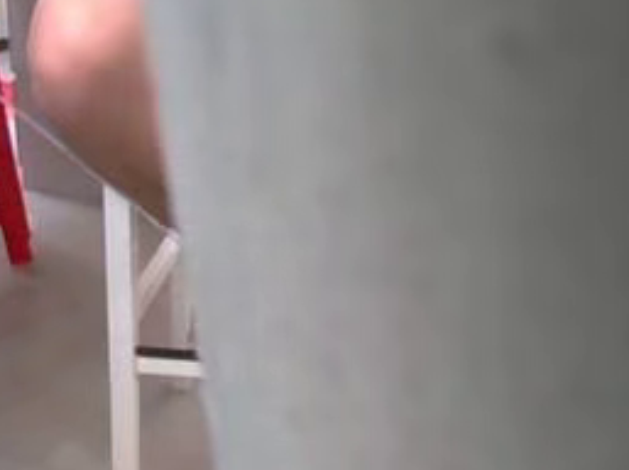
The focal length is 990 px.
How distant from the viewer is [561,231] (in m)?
0.046

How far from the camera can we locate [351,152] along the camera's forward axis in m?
0.050

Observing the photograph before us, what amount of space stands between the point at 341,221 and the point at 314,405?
0.011 m

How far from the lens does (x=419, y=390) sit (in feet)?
0.167

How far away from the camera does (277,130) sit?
5.2 centimetres

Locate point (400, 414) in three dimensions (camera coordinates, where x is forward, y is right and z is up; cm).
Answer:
(5.2, 0.5, -1.0)

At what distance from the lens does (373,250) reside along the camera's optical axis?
50mm

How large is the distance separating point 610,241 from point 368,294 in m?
0.013

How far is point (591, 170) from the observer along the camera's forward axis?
4.5 cm

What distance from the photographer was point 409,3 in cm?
4.7

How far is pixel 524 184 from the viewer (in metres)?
0.046

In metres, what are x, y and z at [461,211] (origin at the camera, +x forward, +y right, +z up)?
(0.048, 0.007, 0.001)

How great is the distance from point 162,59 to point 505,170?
23mm

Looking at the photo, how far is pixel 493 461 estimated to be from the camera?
1.96 inches

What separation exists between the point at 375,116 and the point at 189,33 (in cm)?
1.3

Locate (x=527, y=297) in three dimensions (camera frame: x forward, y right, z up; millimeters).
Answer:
(47, 10, -3)
